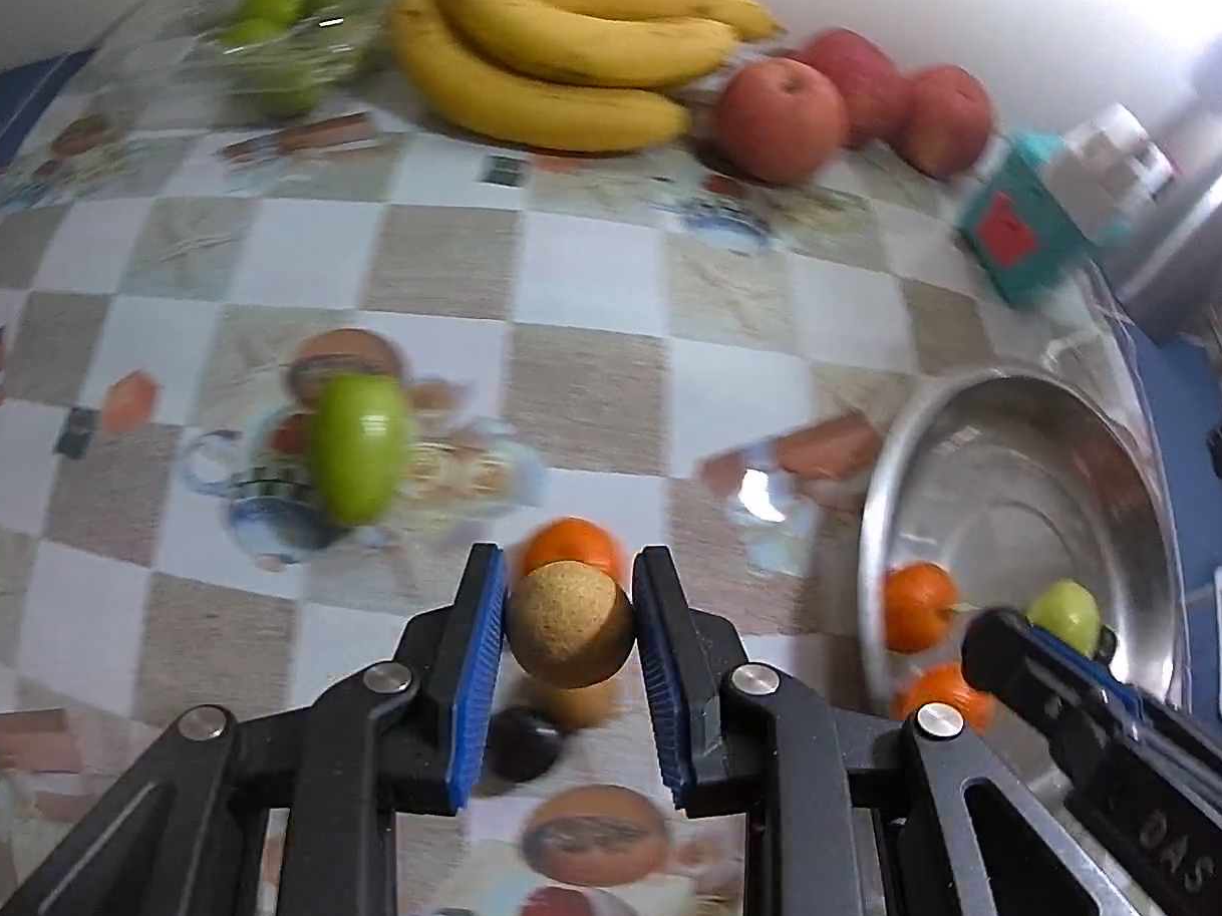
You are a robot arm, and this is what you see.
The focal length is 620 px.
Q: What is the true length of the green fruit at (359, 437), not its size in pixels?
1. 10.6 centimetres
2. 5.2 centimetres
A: 2. 5.2 centimetres
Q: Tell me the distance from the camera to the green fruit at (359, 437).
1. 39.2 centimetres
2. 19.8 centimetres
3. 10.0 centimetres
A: 2. 19.8 centimetres
